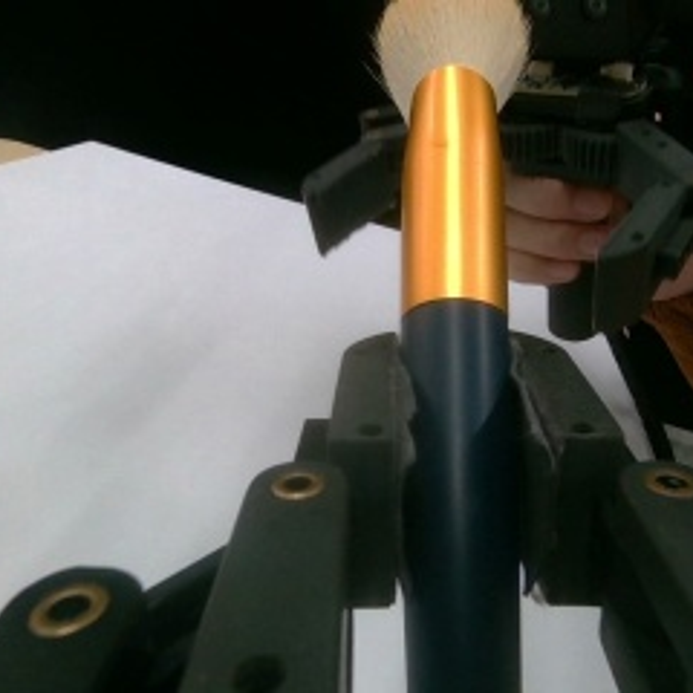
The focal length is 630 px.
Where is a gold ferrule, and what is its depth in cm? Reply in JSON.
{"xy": [454, 267], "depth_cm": 8.4}
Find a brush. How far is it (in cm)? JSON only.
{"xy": [451, 44], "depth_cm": 9.7}
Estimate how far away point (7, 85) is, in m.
1.167
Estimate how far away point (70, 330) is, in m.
0.317
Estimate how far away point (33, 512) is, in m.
0.220
